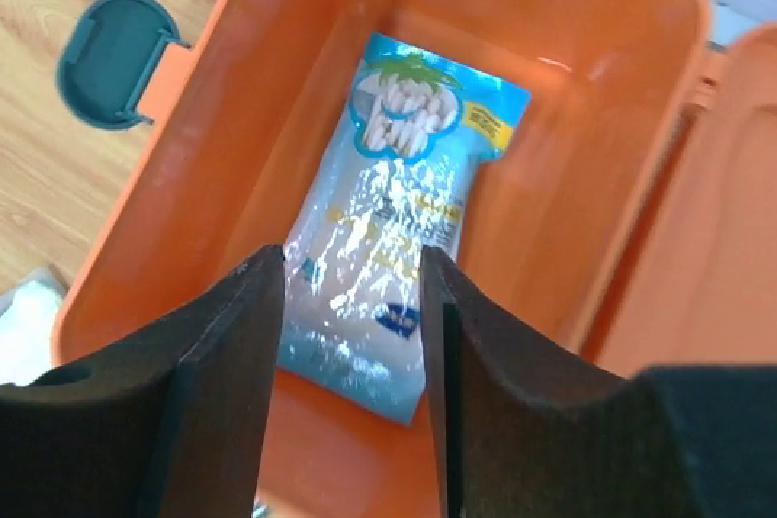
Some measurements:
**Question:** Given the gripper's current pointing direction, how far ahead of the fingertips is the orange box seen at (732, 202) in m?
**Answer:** 0.055 m.

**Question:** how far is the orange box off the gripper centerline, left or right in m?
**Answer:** Right 0.133 m.

